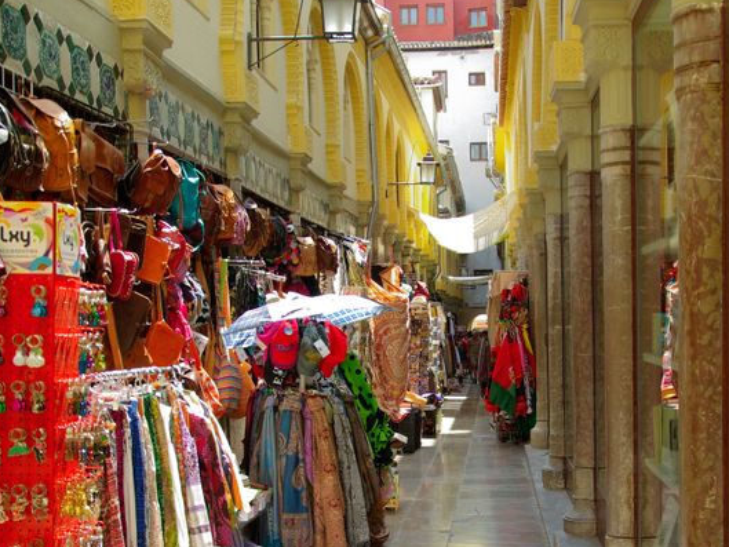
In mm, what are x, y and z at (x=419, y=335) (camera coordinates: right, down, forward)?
(834, 936, 14623)

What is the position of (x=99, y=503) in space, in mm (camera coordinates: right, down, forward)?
(-1094, 955, 4111)

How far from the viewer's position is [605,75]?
5.79 m

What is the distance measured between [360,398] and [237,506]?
272 centimetres

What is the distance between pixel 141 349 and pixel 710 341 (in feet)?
13.0

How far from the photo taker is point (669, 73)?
4335 millimetres

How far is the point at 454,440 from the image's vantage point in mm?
15677

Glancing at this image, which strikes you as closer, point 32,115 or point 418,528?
point 32,115

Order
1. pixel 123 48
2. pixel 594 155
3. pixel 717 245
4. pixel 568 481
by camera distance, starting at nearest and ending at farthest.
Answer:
pixel 717 245 < pixel 123 48 < pixel 594 155 < pixel 568 481

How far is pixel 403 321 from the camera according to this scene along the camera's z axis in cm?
1162

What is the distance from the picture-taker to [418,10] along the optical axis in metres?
48.3

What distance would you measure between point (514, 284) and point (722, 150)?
11.4 meters

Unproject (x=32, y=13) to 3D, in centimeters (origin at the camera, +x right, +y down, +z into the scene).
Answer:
(-181, -143, 547)

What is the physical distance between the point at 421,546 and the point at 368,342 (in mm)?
2596

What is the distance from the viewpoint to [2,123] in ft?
14.9

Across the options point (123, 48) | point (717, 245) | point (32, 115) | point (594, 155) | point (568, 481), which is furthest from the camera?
point (568, 481)

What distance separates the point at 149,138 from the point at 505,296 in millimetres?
8144

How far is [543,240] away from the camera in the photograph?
13.7 m

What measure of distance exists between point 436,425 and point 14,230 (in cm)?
1309

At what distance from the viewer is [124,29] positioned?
6790 millimetres

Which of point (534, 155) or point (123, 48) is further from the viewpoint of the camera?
point (534, 155)

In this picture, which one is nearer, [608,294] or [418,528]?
[608,294]

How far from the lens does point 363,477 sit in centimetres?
742
